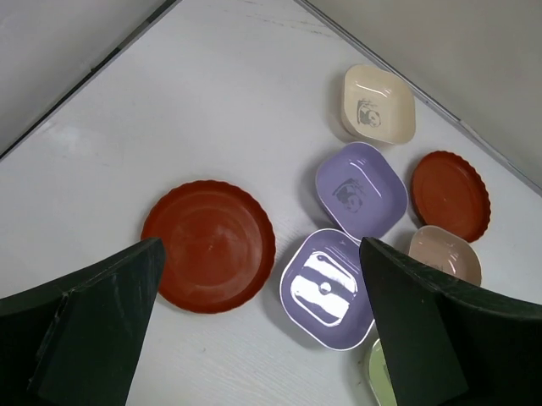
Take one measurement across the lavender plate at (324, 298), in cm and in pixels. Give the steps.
Actual size: about 15.4 cm
Edge pixels: (311, 234), (335, 349)
Size in pixels = sqrt((335 - 311)^2 + (349 - 234)^2) = 117 px
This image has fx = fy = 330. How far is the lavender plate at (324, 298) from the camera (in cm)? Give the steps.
Depth = focal length * actual size / size in pixels = 330 * 15.4 / 117 = 43.4 cm
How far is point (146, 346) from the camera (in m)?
0.386
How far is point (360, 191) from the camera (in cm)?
53.8
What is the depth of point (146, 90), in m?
0.469
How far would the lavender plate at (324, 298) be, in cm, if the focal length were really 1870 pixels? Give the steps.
Depth = focal length * actual size / size in pixels = 1870 * 15.4 / 117 = 246.1 cm
